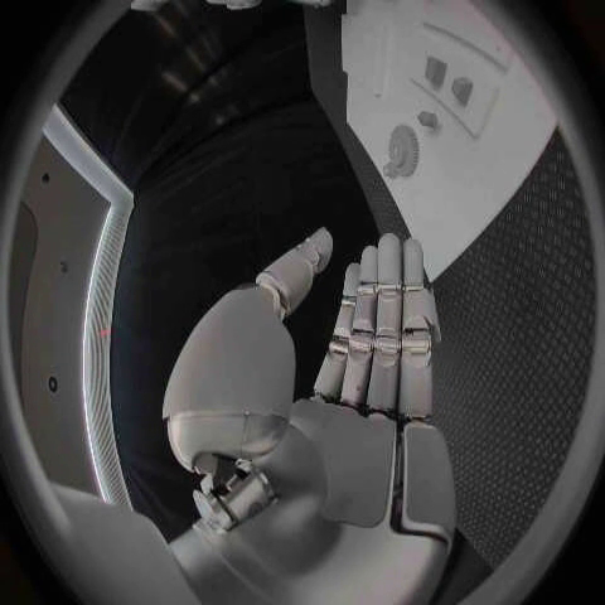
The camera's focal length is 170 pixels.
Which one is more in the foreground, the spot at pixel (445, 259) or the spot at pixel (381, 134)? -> That's the spot at pixel (445, 259).
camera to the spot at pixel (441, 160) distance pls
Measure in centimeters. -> The spot at pixel (441, 160) sits about 12.1 cm away.
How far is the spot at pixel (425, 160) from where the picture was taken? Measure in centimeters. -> The spot at pixel (425, 160) sits about 14.1 cm away.
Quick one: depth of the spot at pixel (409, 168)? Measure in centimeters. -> Somewhere near 16.3 cm.
